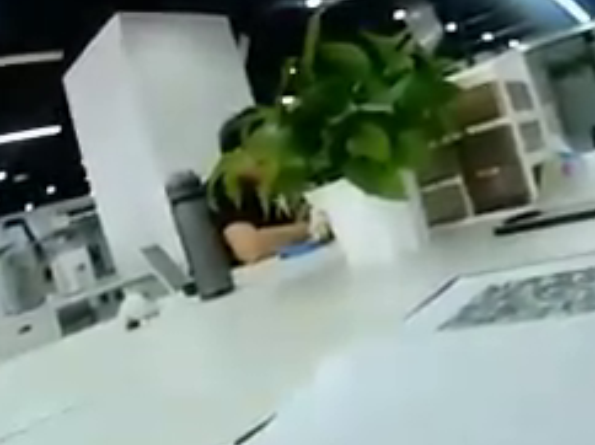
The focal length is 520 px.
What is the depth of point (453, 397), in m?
0.239
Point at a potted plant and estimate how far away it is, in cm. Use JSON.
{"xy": [360, 119], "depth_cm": 63.6}
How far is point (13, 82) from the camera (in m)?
4.117
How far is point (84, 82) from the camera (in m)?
3.768
